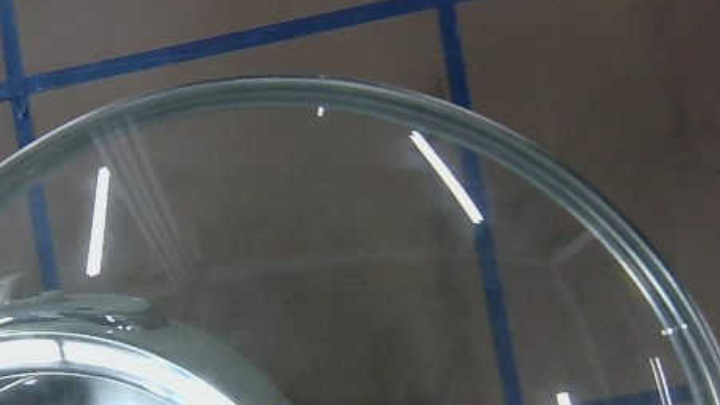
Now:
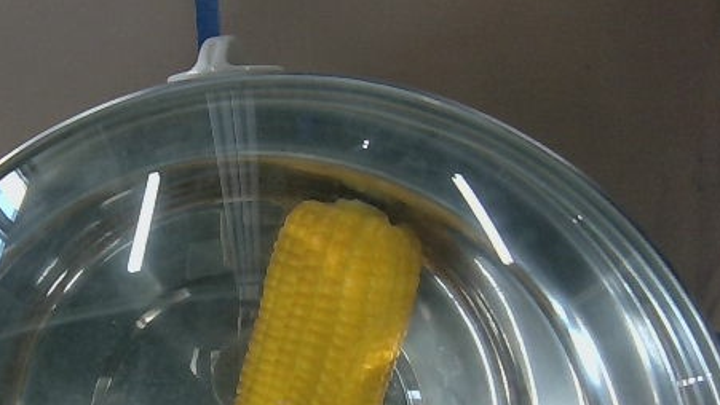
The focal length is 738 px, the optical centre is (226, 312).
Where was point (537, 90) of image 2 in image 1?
[293, 256]
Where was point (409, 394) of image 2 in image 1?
out of view
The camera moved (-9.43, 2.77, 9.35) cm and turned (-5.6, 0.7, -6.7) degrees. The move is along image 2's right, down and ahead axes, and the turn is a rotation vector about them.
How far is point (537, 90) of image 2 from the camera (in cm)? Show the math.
In image 1: (293, 256)
Lens distortion: small
With the camera's turn undone = (293, 256) rotated by (5.6, -0.7, 6.7) degrees = (295, 191)
Disparity in x = 295 − 537 = -242 px
Pixels from centre = 295 − 226 = 69 px
Depth = (focal length × move right − pixels from centre × move ahead) / disparity = (738 × (-9.43) − 69 × 9.35) / (-242) = (-6959.34 − 645.15) / (-242) = -7604.49 / (-242) = 31.4 cm
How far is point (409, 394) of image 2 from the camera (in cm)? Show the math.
In image 1: out of view, so can't triangulate
Estimated depth ≈ 29.7 cm
